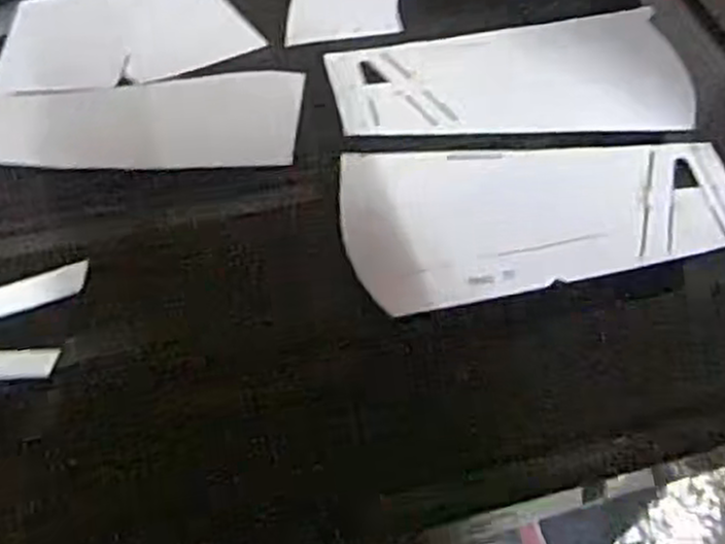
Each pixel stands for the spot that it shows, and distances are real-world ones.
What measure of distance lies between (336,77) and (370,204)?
0.071 meters

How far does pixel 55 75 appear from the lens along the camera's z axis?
1.091ft

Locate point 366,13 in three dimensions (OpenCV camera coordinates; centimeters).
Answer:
(0.2, -11.7, 36.5)

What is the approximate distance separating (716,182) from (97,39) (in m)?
0.263

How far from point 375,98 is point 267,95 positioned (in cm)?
4.4

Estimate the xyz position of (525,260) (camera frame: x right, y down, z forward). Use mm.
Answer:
(58, -4, 286)

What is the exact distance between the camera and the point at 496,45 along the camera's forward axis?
13.95 inches

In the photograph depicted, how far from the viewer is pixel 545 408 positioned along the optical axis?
0.314 m

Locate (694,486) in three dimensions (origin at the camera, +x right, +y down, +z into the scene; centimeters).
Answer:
(15.4, 10.0, 37.5)

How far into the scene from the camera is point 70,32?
0.349 meters

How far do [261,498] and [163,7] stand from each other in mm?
220

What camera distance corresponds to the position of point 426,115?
32.7cm

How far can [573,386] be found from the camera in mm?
315

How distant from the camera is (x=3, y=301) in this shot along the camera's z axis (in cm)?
26.8

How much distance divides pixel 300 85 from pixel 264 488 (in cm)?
16.5

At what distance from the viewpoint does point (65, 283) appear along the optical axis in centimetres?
27.2

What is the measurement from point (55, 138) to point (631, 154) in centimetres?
22.4

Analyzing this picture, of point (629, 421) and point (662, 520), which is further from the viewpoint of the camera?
point (662, 520)

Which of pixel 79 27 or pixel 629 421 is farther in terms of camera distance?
pixel 79 27

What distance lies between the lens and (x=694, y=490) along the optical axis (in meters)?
0.373

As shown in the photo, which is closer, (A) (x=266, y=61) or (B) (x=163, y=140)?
(B) (x=163, y=140)
